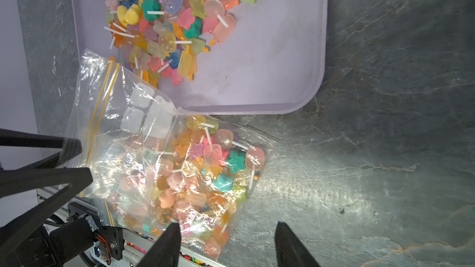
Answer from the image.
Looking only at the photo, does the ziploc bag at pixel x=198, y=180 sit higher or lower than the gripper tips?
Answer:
The ziploc bag at pixel x=198, y=180 is higher in the photo.
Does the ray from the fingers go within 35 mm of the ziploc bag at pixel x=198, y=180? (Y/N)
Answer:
N
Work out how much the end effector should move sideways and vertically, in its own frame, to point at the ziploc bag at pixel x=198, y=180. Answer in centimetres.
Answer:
It's 3.4 cm left and 5.0 cm down.
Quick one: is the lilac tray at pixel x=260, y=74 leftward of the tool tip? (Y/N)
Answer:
N
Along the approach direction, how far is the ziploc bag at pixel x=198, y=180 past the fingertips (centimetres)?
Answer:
About 10.2 cm along the axis.
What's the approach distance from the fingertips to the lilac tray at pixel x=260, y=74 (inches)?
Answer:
Approx. 4.9 in.
